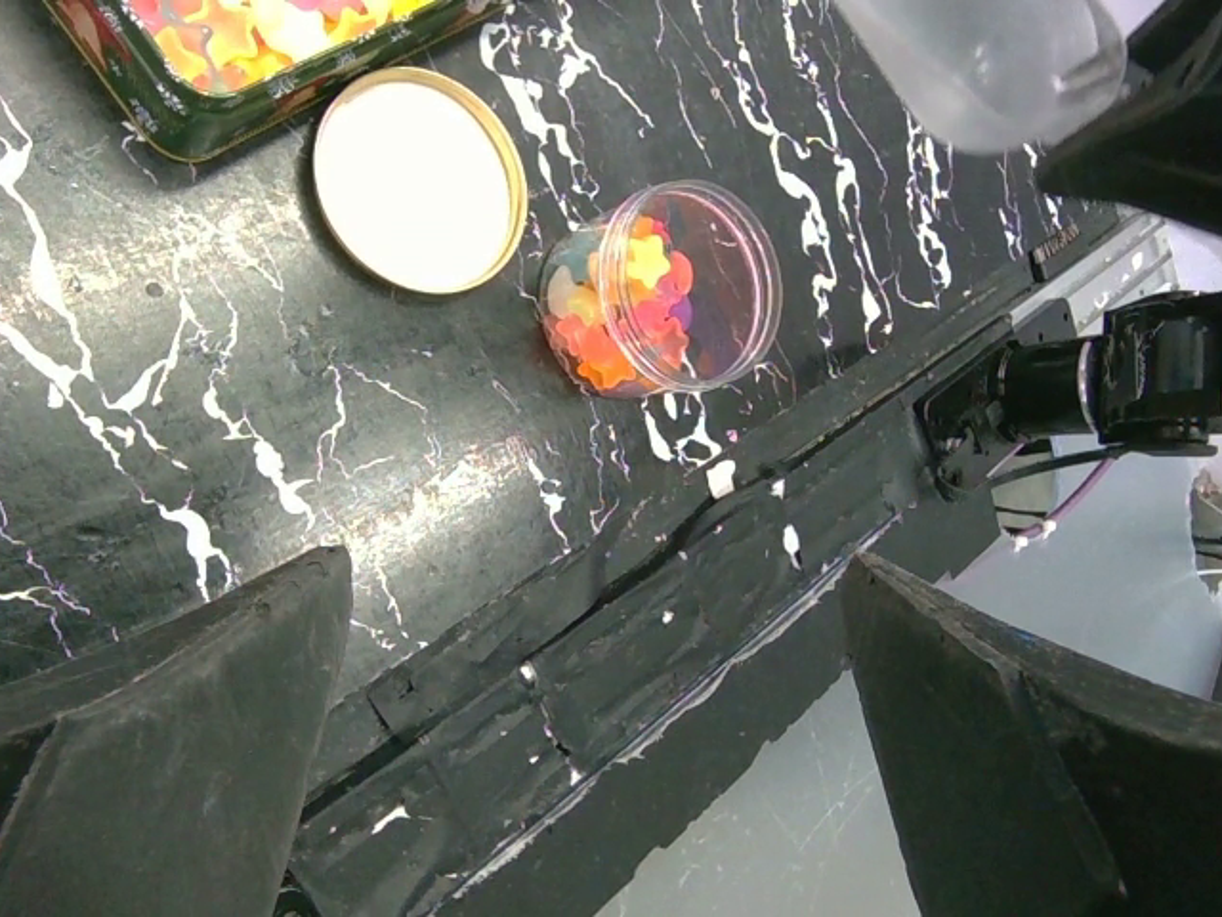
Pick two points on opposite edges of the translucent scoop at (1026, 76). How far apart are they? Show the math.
Actual size: about 7.1 cm
Edge pixels: (886, 76), (1123, 76)
Apparent size = 1123 - 886 = 237 px
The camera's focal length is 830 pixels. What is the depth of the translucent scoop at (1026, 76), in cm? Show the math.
Distance = focal length * actual size / apparent size = 830 * 7.1 / 237 = 24.9 cm
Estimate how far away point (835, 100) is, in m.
0.47
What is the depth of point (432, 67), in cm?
32.6
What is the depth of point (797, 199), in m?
0.45
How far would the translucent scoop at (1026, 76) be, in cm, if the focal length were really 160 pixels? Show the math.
Distance = focal length * actual size / apparent size = 160 * 7.1 / 237 = 4.8 cm
